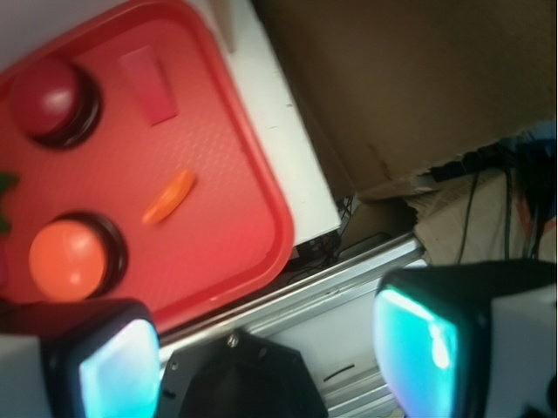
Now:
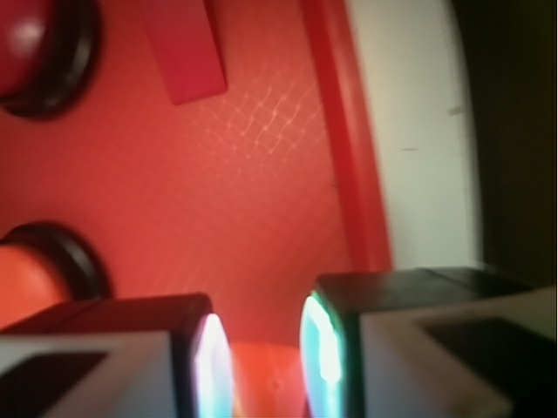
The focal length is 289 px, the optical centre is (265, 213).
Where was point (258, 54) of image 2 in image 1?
[190, 95]
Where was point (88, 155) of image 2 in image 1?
[101, 163]
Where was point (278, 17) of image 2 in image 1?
[196, 76]
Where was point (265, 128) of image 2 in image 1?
[201, 129]
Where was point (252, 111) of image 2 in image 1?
[192, 123]
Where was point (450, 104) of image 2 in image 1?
[285, 102]
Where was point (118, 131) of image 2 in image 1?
[119, 147]
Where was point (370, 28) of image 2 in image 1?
[241, 75]
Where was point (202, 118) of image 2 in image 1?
[167, 131]
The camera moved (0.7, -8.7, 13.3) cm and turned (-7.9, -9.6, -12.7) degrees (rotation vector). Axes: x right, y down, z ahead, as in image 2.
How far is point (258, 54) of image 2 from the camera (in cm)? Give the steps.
In image 1: (190, 95)
Lens distortion: small
Corrected for the turn = (190, 95) rotated by (7.9, 9.6, 12.7) degrees = (270, 40)
Disparity in y = 40 - 54 = -14 px
Pixels from centre = 40 - 213 = -173 px
Depth = (focal length * move down - pixels from centre * move ahead) / disparity = (289 * (-8.7) - (-173) * 13.3) / (-14) = (-2514.3 - (-2300.9)) / (-14) = -213.4 / (-14) = 15.2 cm
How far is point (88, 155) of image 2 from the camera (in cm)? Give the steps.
In image 1: (101, 163)
Lens distortion: too large to triangulate
Depth by eye ~ 16.7 cm
